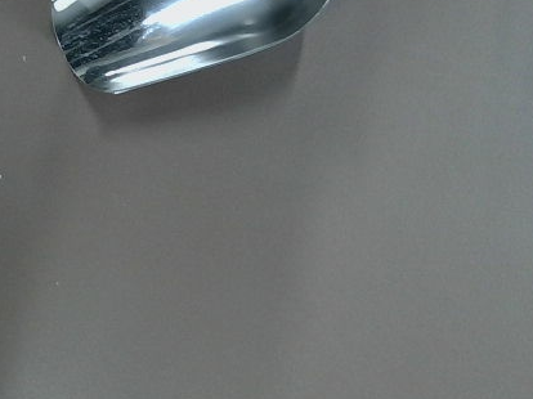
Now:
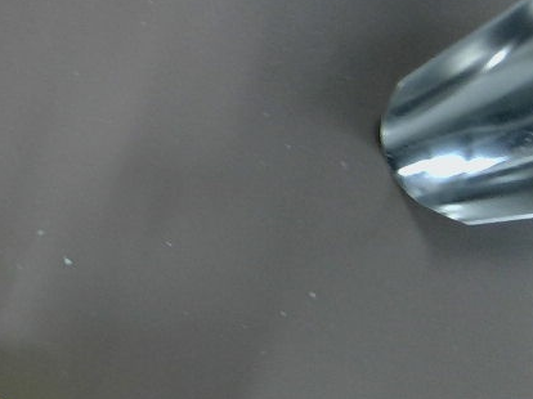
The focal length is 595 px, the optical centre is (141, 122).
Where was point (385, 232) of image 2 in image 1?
[63, 114]
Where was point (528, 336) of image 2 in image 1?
[185, 188]
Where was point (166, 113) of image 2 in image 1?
out of view
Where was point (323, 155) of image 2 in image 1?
[4, 50]
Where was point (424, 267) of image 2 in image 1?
[97, 140]
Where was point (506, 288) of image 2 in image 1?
[166, 151]
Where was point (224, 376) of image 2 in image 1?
out of view
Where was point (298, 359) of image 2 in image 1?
out of view
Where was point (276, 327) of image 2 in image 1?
out of view
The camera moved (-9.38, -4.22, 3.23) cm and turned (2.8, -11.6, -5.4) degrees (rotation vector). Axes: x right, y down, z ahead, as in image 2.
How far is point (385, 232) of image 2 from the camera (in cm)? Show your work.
Same point in image 1: (63, 114)
Lens distortion: small
Without the rotation = (63, 114) rotated by (-2.8, 11.6, 5.4) degrees = (184, 142)
Shift in x = 184 - 385 = -201 px
Pixels from centre = 184 - 141 = 43 px
Depth = (focal length · move right - pixels from centre · move ahead) / shift = (595 · (-9.38) - 43 · 3.23) / (-201) = (-5581.1 - 138.89) / (-201) = -5719.99 / (-201) = 28.5 cm
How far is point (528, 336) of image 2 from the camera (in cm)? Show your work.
Same point in image 1: (185, 188)
Lens distortion: small
Without the rotation = (185, 188) rotated by (-2.8, 11.6, 5.4) degrees = (302, 230)
Shift in x = 302 - 528 = -226 px
Pixels from centre = 302 - 141 = 161 px
Depth = (focal length · move right - pixels from centre · move ahead) / shift = (595 · (-9.38) - 161 · 3.23) / (-226) = (-5581.1 - 520.03) / (-226) = -6101.13 / (-226) = 27.0 cm
